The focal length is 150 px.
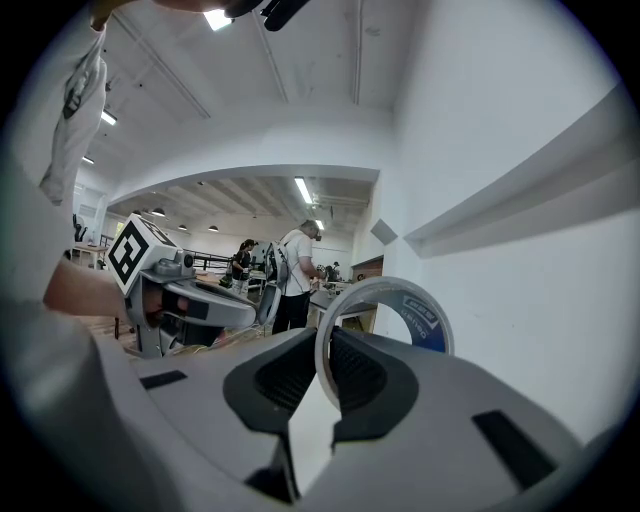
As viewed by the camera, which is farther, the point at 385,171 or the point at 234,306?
the point at 385,171

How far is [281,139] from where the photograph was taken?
4.715ft

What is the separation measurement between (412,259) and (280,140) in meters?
1.796

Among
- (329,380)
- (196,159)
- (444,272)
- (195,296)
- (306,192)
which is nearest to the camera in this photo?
(329,380)

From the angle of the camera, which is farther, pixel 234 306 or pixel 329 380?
pixel 234 306

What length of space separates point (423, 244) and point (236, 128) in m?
2.602

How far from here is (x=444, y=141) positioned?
495 millimetres

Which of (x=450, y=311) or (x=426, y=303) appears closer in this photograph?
(x=426, y=303)

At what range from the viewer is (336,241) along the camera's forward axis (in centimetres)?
530.9

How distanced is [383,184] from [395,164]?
0.262 m

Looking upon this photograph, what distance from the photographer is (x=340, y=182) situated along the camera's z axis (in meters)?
3.068

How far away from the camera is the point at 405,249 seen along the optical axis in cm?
104.4

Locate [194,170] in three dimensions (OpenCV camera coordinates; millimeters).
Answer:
(-1776, -1169, 1556)

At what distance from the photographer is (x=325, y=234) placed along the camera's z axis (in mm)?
5361

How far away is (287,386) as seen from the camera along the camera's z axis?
0.070 metres

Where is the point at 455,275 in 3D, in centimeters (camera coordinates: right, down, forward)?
(66.2, 10.3, 61.3)

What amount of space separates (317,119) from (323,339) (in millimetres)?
2127

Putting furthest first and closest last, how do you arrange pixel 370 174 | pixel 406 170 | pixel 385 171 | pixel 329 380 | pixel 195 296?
pixel 370 174 > pixel 385 171 > pixel 406 170 > pixel 195 296 > pixel 329 380

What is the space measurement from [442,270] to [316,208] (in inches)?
159.88

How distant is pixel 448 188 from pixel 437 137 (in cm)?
32.0

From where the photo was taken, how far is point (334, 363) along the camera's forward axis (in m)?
0.094

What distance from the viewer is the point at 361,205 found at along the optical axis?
351.7 centimetres

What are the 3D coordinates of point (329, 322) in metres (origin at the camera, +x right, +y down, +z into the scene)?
(0.004, 0.045, 0.096)
